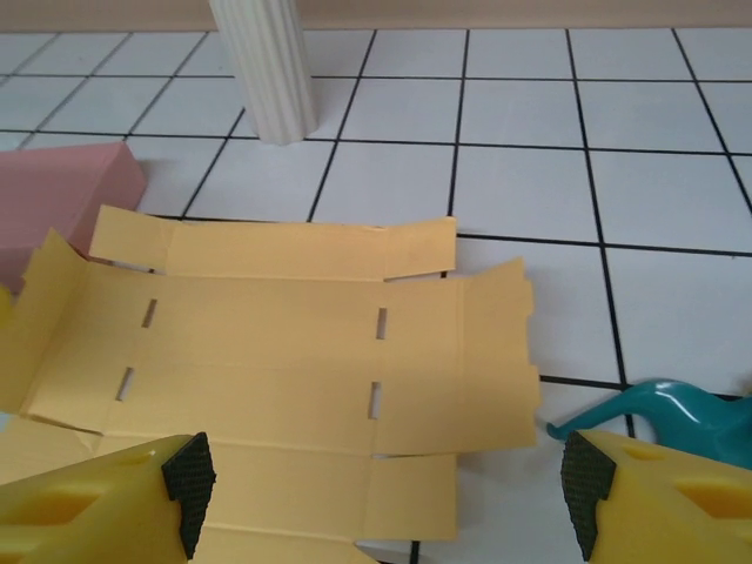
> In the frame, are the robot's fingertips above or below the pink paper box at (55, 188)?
Below.
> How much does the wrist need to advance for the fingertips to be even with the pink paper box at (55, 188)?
Approx. 9.6 inches.
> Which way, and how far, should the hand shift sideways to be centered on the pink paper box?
Left 8.8 inches.
